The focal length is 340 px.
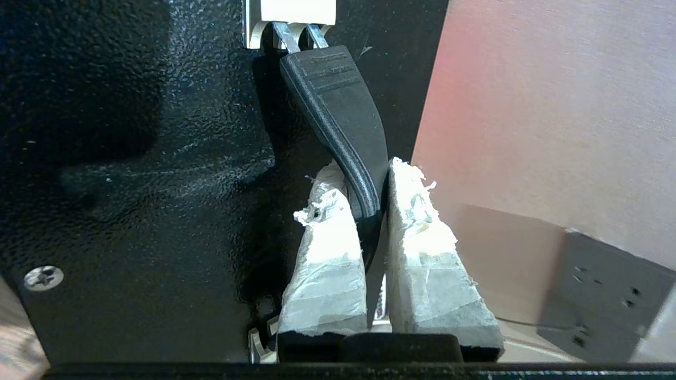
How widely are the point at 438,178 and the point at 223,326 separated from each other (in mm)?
346

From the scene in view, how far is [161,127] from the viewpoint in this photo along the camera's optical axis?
8.5cm

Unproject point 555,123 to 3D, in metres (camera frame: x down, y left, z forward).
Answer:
(-0.058, -0.187, 0.291)

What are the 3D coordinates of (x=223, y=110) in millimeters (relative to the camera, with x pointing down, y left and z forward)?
(-22, 32, 93)

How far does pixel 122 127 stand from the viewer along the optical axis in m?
0.080

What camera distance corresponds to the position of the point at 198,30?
0.079 meters

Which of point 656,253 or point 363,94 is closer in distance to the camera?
point 363,94

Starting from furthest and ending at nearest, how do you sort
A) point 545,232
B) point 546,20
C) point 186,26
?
point 545,232 → point 546,20 → point 186,26

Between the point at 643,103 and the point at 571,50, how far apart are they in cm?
6.3

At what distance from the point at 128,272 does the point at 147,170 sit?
3.3cm

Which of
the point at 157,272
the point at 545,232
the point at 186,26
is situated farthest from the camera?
the point at 545,232

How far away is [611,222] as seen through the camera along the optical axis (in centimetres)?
29.1

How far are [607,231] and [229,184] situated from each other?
336 mm

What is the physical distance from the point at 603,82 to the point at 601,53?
2.1cm

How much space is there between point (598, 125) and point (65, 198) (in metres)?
0.332

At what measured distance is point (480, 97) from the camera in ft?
1.109

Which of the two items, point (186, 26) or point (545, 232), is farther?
point (545, 232)

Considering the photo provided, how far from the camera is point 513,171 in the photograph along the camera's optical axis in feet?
1.130

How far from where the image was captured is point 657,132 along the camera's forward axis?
0.238 meters

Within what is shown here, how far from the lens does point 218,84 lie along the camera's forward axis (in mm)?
88

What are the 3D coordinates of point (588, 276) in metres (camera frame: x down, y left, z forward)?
(0.086, -0.247, 0.333)

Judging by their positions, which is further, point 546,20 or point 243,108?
point 546,20

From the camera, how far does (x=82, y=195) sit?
81 millimetres
